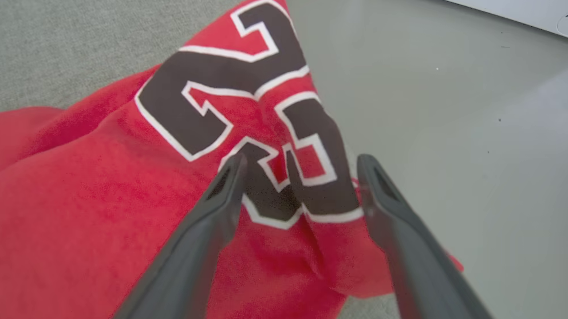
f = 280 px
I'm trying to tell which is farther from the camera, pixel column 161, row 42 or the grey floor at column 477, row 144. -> the grey floor at column 477, row 144
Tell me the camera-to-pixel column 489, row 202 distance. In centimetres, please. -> 42.7 cm
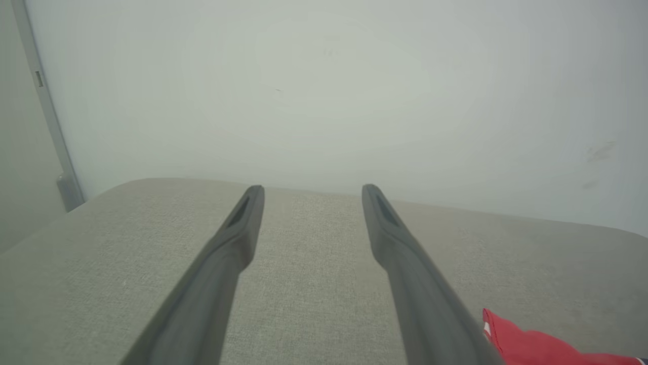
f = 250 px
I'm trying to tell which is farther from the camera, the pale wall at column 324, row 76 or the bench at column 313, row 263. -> the pale wall
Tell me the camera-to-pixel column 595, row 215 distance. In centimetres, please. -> 67.5 cm
